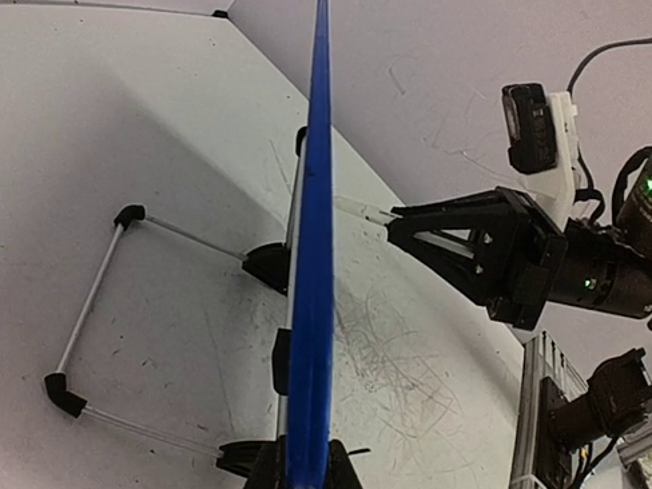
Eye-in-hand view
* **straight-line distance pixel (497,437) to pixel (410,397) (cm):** 14
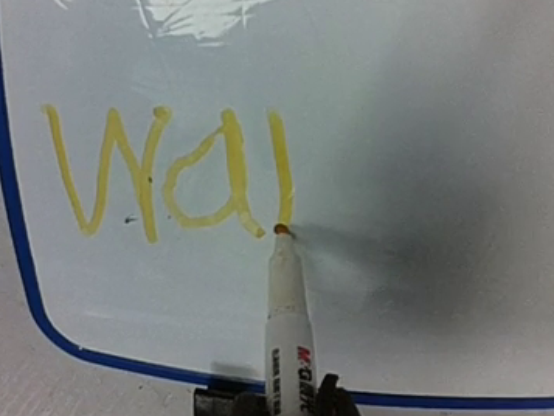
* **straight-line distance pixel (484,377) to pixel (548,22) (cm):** 12
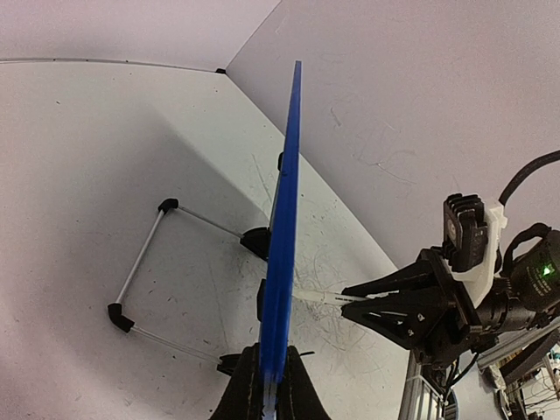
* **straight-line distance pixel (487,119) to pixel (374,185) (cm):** 29
